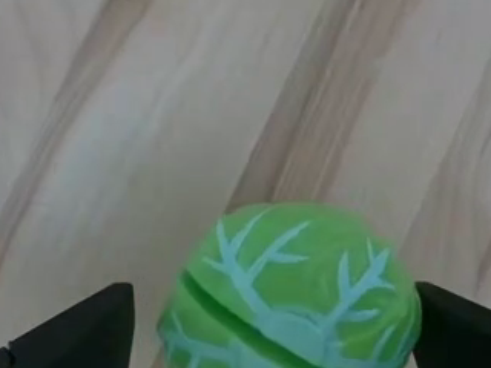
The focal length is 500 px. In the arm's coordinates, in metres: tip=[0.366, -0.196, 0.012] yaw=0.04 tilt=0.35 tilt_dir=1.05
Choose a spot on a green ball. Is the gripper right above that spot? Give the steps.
Green ball: at (289, 327)
Spot straight below the gripper: (275, 309)
Error right in the picture ≈ -0.004 m
Error up in the picture ≈ 0.002 m
Picture right, in the arm's axes = (cos(yaw), sin(yaw)) = (cos(0.04), sin(0.04)) = (0.999, 0.040)
Picture up, in the arm's axes = (-sin(yaw), cos(yaw)) = (-0.040, 0.999)
Move = error right × picture right + error up × picture up = -0.004 × (0.999, 0.040) + 0.002 × (-0.040, 0.999) = (-0.004, 0.002) m
New position = tip + move = (0.366, -0.196) + (-0.004, 0.002) = (0.362, -0.194) m
Distance to move = √((-0.004)² + 0.002²) = 0.004 m
Lined up (within 0.02 m)? 0.004 < 0.02, so yes
